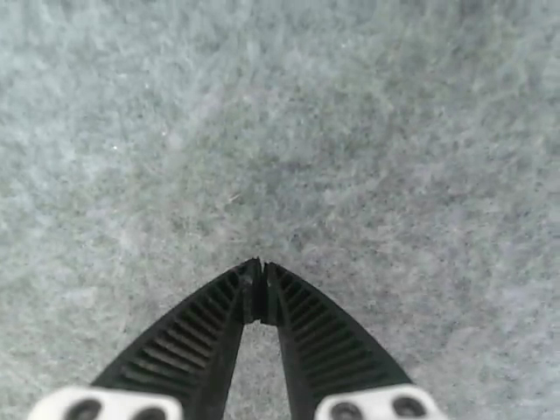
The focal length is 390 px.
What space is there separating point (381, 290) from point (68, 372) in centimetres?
11.1

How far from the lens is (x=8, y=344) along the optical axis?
5.21 inches

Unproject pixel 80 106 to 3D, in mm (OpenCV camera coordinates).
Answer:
(-60, -30, 115)

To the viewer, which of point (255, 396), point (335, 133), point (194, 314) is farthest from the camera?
point (255, 396)

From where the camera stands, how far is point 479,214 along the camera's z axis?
12.7 cm

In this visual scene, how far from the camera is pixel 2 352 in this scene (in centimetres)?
13.3

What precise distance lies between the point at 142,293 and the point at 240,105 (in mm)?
68

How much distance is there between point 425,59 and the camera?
11.5 cm

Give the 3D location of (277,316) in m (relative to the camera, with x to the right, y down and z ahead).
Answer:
(-0.003, 0.029, 0.108)

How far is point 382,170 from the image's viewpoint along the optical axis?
12.2 cm

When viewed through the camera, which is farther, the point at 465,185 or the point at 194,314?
the point at 465,185

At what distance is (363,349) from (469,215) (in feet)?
0.21

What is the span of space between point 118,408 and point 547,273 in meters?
0.14

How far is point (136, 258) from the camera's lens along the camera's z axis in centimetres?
12.6

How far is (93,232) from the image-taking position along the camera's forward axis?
4.86 inches

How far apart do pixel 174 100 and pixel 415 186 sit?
78 mm

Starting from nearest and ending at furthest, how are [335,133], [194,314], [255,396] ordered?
1. [194,314]
2. [335,133]
3. [255,396]

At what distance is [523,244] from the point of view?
5.14 inches

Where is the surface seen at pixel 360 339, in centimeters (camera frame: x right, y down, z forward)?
(1.6, 3.0, 9.0)

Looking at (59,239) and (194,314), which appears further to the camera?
(59,239)

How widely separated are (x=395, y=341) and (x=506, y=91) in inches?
3.46

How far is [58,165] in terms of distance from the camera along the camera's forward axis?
0.12 m
